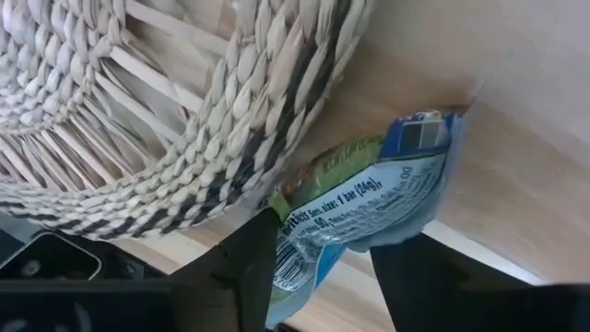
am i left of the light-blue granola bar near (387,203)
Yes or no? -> Yes.
